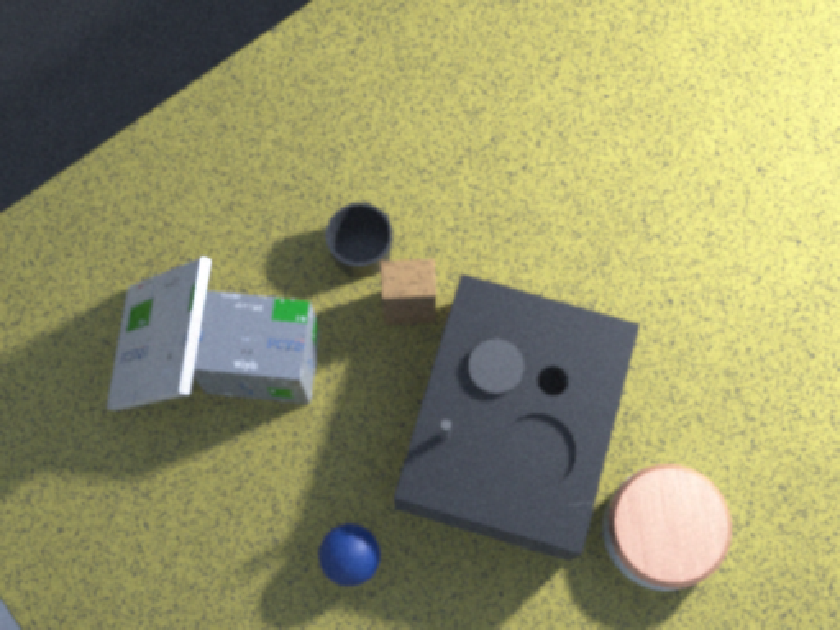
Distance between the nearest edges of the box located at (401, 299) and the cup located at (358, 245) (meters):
0.012 metres
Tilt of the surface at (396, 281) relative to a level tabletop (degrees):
0°
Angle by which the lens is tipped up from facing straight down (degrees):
16°
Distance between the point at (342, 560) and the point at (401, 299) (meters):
0.182 metres
